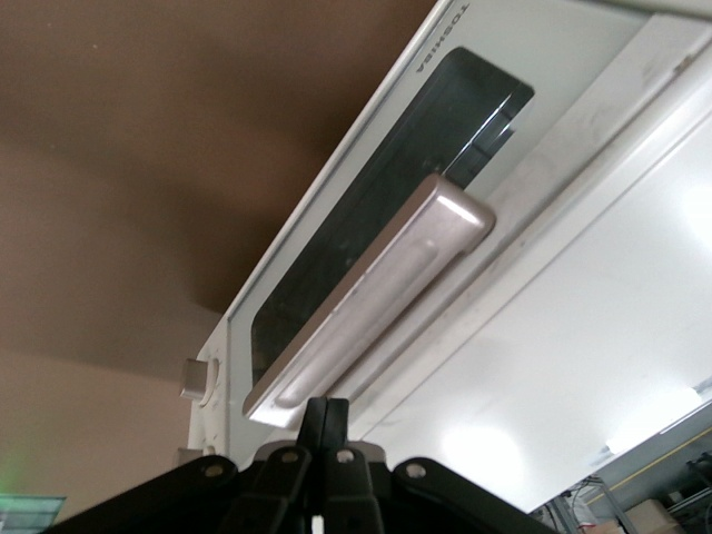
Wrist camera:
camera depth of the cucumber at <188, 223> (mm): not found
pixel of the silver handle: <367, 299>
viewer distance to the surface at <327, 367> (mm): 174
